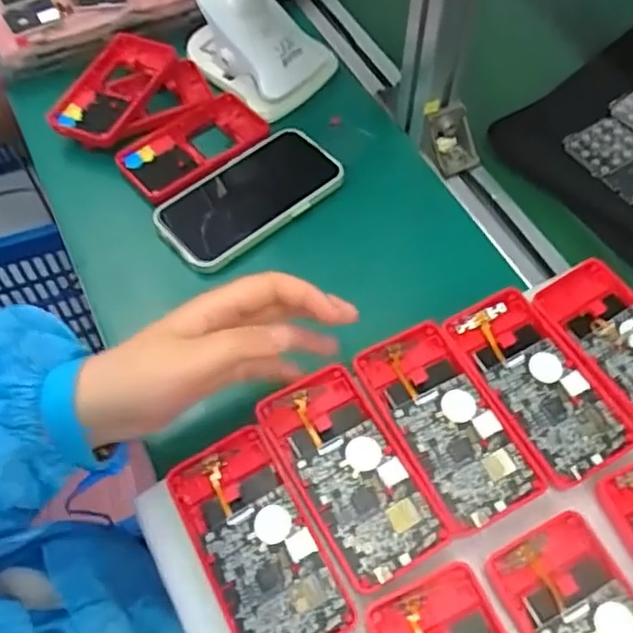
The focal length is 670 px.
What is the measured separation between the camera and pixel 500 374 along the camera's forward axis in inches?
16.19

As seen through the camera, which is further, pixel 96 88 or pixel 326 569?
pixel 96 88

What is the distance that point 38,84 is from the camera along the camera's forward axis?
2.011 ft

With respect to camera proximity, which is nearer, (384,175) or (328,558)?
(328,558)

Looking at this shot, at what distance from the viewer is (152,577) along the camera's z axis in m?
0.501

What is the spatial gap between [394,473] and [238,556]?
97mm

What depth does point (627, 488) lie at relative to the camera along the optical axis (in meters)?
0.373

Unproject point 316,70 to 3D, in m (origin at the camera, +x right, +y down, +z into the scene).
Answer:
(0.000, -0.222, 0.604)

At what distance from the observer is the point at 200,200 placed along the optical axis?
26.98 inches

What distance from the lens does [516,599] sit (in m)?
0.346

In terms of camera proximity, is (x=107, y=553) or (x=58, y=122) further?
(x=58, y=122)

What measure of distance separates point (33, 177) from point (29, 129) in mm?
952

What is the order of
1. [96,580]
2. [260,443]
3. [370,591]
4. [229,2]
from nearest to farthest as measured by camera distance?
[370,591], [260,443], [96,580], [229,2]

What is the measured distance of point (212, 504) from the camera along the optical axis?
1.255 ft

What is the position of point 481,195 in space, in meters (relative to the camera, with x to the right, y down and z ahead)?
(0.137, -0.101, 0.552)

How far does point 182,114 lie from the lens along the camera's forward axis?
0.574 m

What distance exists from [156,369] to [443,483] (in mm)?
171

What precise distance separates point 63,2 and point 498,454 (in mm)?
542

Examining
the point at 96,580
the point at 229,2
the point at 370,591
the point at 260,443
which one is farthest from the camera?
the point at 229,2

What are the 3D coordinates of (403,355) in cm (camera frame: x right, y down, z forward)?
(5.4, 2.4, 41.9)

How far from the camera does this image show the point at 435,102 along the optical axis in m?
0.538

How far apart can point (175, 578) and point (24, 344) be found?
6.09 inches

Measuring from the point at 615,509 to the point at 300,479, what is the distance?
175mm
